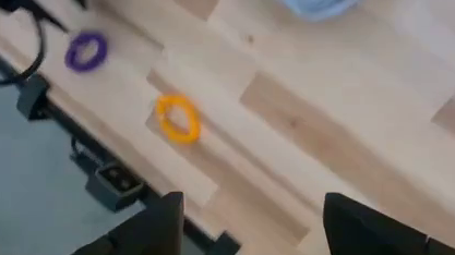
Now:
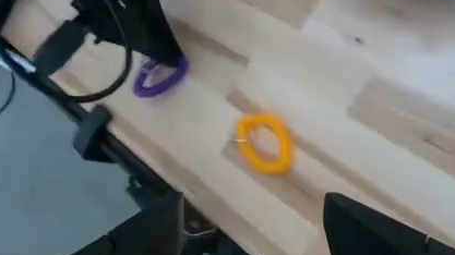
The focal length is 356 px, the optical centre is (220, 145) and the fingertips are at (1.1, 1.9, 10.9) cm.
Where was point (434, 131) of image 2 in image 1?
[298, 119]
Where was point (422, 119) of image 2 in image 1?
[290, 109]
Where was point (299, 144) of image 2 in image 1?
[203, 122]
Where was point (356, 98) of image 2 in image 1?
[246, 88]
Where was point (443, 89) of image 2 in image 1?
[305, 88]
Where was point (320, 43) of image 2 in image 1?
[221, 36]
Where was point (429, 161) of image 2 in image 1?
[293, 141]
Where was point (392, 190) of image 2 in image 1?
[268, 161]
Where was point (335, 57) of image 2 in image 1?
[232, 51]
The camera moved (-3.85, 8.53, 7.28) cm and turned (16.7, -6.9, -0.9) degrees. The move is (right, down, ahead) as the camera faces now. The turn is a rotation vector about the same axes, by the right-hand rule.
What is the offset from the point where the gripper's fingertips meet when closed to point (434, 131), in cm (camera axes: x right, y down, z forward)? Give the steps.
In image 1: (298, 119)
Lens distortion: small
With the camera's turn undone = (298, 119) rotated by (-16.7, 6.9, 0.9) degrees = (347, 227)
Disparity in y = 227 - 131 = 96 px
Pixels from centre = 227 - 145 = 82 px
Depth = (focal length * move down - pixels from centre * move ahead) / disparity = (356 * 8.53 - 82 * 7.28) / 96 = (3036.68 - 596.96) / 96 = 2439.72 / 96 = 25.4 cm
Right of the camera = (x - centre x) * depth / focal length = (434 - 220) * 25.4 / 356 = 15.3 cm
Down from the camera = (y - centre y) * depth / focal length = (131 - 145) * 25.4 / 356 = -1.0 cm
From the fingertips = (right, down, depth) - fingertips = (15.3, -1.0, 25.4) - (1.1, 1.9, 10.9) = (14.2, -2.9, 14.5) cm
If I closed now, would that point be between the fingertips? no
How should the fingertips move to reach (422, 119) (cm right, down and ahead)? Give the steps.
In image 1: (290, 109)
Lens distortion: small
With the camera's turn undone = (290, 109) rotated by (-16.7, 6.9, 0.9) degrees = (337, 216)
Disparity in y = 216 - 119 = 97 px
Pixels from centre = 216 - 145 = 71 px
Depth = (focal length * move down - pixels from centre * move ahead) / disparity = (356 * 8.53 - 71 * 7.28) / 97 = (3036.68 - 516.88) / 97 = 2519.8 / 97 = 26.0 cm
Right of the camera = (x - centre x) * depth / focal length = (422 - 220) * 26.0 / 356 = 14.8 cm
Down from the camera = (y - centre y) * depth / focal length = (119 - 145) * 26.0 / 356 = -1.9 cm
From the fingertips = (right, down, depth) - fingertips = (14.8, -1.9, 26.0) - (1.1, 1.9, 10.9) = (13.7, -3.8, 15.1) cm
If I closed now, would that point be between the fingertips? no
